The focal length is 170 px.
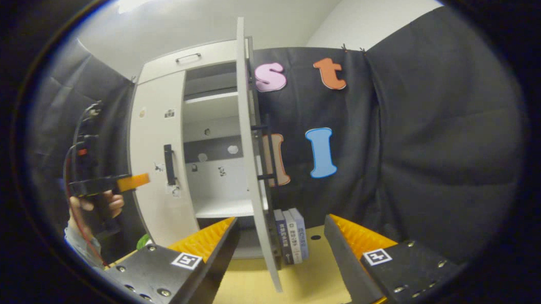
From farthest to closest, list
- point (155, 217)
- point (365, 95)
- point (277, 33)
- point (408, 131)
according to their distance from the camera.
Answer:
point (277, 33) > point (365, 95) > point (408, 131) > point (155, 217)

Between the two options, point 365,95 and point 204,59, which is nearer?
point 204,59

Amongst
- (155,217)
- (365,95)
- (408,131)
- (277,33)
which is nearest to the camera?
(155,217)

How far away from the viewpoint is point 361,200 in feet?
2.957

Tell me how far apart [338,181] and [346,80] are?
72.8 centimetres

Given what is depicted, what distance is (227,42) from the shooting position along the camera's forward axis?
1.782 feet

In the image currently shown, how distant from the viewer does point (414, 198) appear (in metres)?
0.619

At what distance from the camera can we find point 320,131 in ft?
2.905

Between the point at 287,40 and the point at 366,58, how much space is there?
5.073 feet

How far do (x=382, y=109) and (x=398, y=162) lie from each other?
38.6cm

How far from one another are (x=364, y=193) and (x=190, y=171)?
3.403 ft

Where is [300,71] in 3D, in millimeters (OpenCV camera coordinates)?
(181, -581, 908)

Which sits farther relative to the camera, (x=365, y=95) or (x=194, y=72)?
(x=365, y=95)

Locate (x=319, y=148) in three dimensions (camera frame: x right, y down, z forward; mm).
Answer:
(272, -21, 890)

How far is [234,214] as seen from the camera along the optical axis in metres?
0.503

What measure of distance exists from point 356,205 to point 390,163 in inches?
14.68

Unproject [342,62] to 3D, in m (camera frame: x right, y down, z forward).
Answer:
(0.480, -0.698, 0.887)

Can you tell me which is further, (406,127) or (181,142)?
(406,127)

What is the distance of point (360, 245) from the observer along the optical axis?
8.4 cm

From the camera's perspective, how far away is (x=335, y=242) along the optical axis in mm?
107

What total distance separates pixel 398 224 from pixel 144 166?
140.5 cm

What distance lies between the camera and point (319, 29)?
1.531 m

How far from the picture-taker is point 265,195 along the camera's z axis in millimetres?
501
